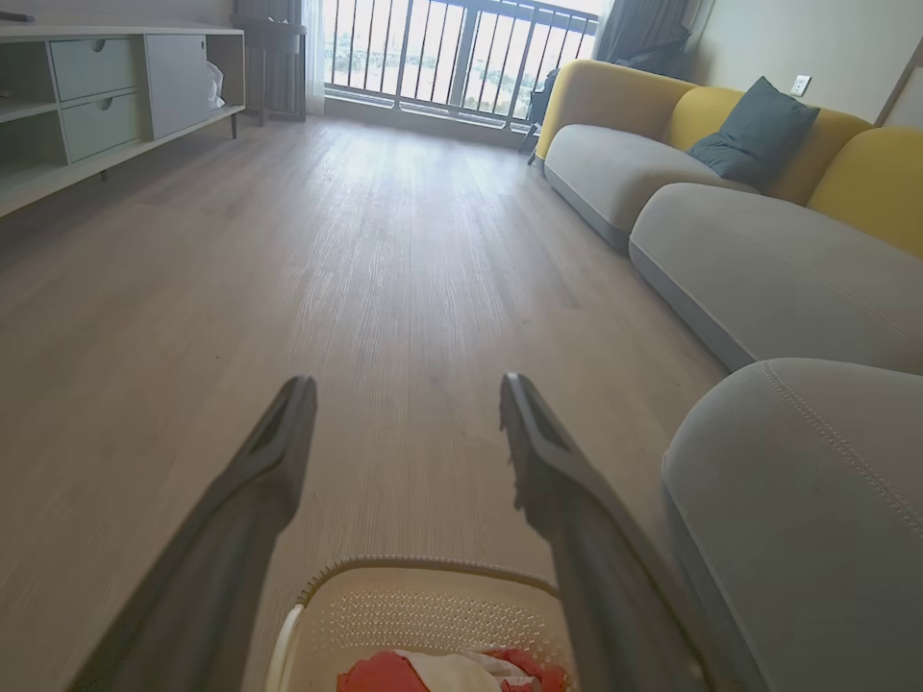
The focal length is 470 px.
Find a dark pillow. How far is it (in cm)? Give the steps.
Location: (759, 129)
Opposite edges: (723, 177), (784, 94)
Size in the image = sqrt((784 - 723)^2 + (177 - 94)^2) = 103 px
Physical size ≈ 35.3 cm
Depth = focal length * physical size / size in the image = 470 * 35.3 / 103 = 161.1 cm
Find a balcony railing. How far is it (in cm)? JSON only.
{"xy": [463, 57], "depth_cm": 328.2}
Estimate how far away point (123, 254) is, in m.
1.232
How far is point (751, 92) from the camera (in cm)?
180.4
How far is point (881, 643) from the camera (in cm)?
37.2
